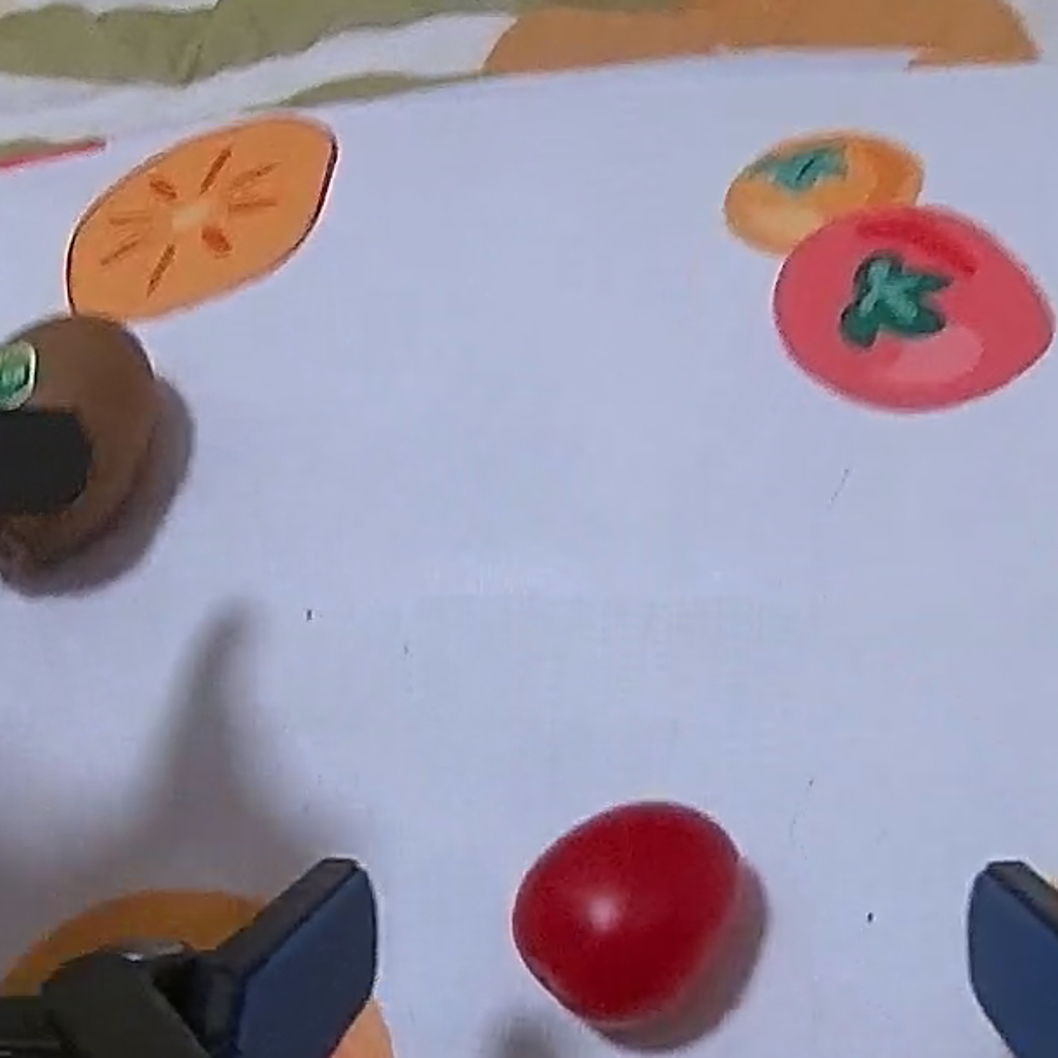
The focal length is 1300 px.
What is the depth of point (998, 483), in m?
0.242
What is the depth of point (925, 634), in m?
0.225
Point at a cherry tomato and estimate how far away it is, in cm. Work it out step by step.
Pixel: (629, 913)
Opposite edges: (547, 990), (714, 822)
Size in the image = √((714 − 547)² + (990 − 822)²) = 237 px
True size ≈ 3.5 cm
Distance = focal length × true size / size in the image = 1300 × 3.5 / 237 = 19.2 cm
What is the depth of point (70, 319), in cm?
26.5
